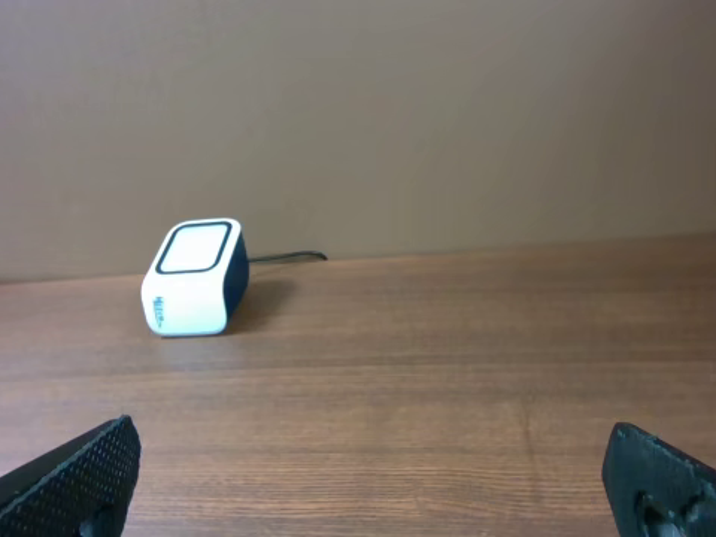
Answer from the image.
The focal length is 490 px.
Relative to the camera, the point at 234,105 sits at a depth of 58 cm.
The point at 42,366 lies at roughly 49 cm from the camera.
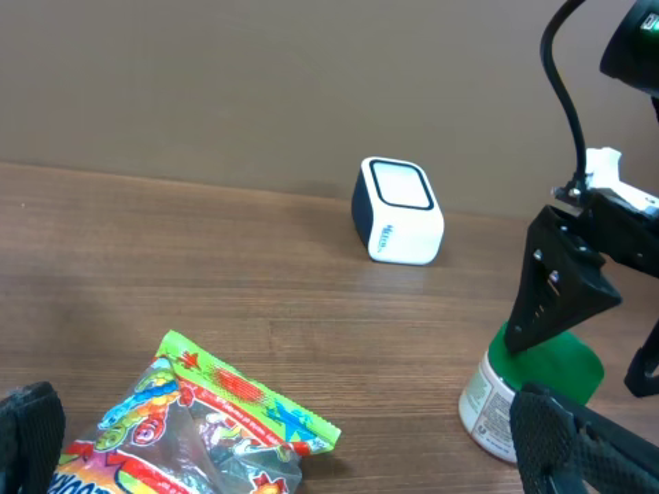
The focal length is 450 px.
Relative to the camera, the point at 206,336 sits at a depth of 36 cm.
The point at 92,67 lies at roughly 50 cm from the camera.
